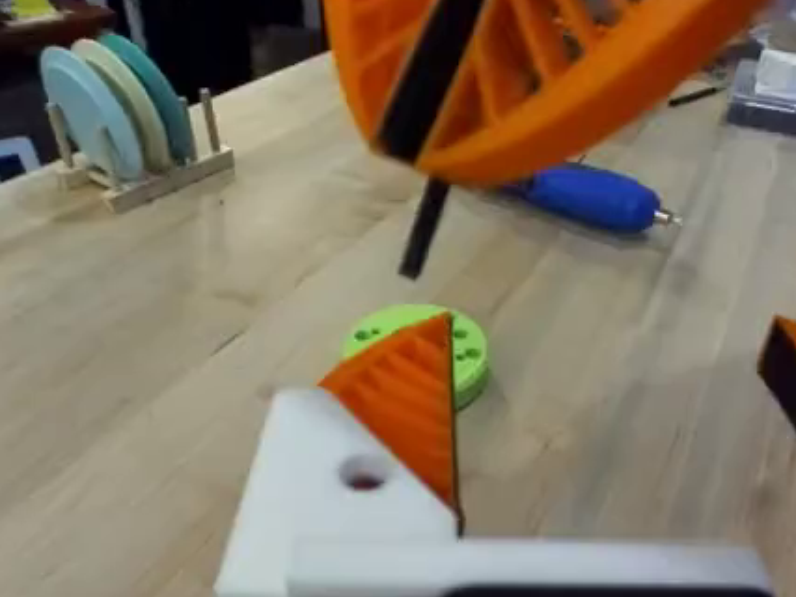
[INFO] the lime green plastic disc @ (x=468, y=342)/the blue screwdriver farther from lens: blue screwdriver
